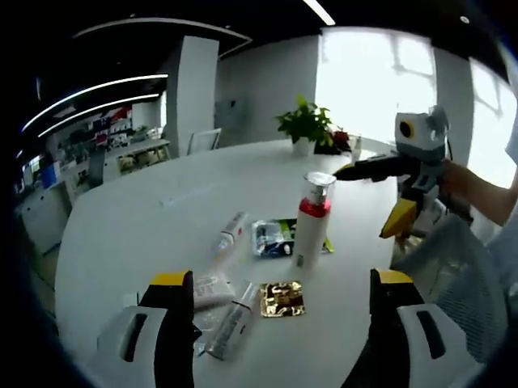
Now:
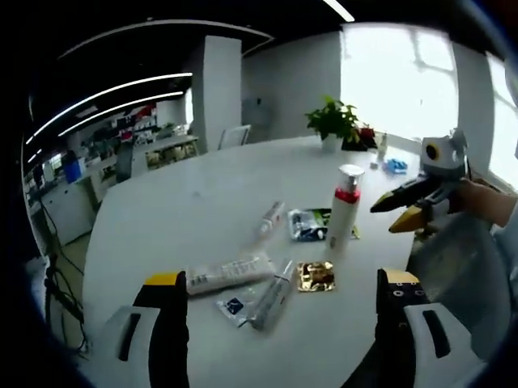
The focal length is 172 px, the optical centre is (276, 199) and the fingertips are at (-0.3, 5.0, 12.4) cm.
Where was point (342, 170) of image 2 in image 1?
[308, 179]
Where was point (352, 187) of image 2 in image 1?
[321, 198]
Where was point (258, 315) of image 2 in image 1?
[215, 346]
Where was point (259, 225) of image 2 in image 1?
[218, 240]
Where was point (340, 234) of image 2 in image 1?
[308, 249]
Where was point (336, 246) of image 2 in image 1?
[304, 263]
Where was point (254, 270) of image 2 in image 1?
[212, 293]
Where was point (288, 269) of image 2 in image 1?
[248, 294]
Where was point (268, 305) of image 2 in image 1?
[225, 336]
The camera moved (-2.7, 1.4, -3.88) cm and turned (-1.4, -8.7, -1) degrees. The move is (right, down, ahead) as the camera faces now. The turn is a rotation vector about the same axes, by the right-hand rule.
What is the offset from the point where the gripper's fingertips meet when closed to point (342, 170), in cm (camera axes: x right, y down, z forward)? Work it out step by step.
In image 1: (308, 179)
Lens distortion: small
With the camera's turn undone = (308, 179) rotated by (1.4, 8.7, 1) degrees = (337, 175)
Shift in x = 337 - 342 = -5 px, too small to triangulate
Estimated depth ≈ 24.2 cm
Right of the camera ≈ 10.0 cm
Down from the camera ≈ -4.2 cm
Offset = (right, down, depth) - fingertips = (10.0, -4.2, 24.2) - (-0.3, 5.0, 12.4) = (10.3, -9.2, 11.8) cm
Between the fingers? no
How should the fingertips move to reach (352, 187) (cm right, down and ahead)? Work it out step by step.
In image 1: (321, 198)
Lens distortion: small
With the camera's turn undone = (321, 198) rotated by (1.4, 8.7, 1) degrees = (350, 195)
Shift in y = 195 - 187 = 8 px, too small to triangulate
Estimated depth ≈ 24.3 cm
Right of the camera ≈ 11.6 cm
Down from the camera ≈ -1.7 cm
Offset = (right, down, depth) - fingertips = (11.6, -1.7, 24.3) - (-0.3, 5.0, 12.4) = (11.9, -6.7, 11.9) cm
Between the fingers? no
